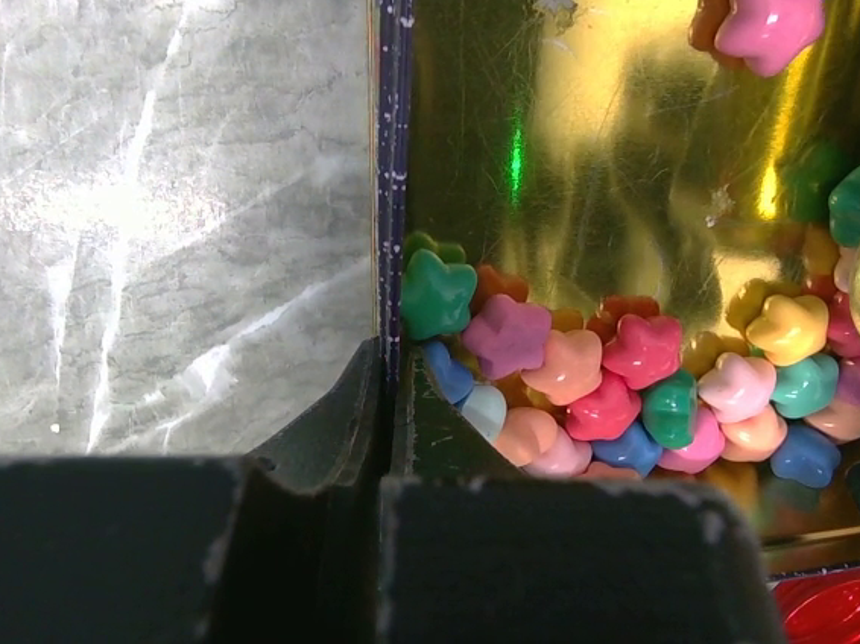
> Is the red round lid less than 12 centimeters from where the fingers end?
no
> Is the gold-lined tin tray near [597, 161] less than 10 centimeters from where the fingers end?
yes
